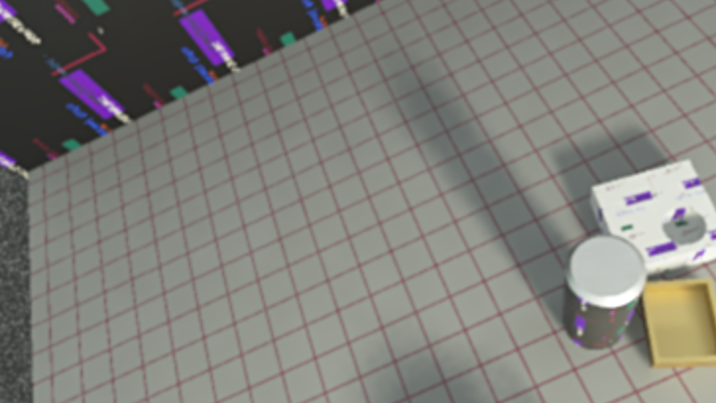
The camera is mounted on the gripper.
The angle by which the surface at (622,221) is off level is 0°.
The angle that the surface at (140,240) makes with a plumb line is 90°.
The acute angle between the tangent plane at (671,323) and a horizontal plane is 0°.
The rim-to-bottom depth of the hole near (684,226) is 24 mm.
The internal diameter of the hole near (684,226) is 36 mm.
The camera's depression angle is 55°.
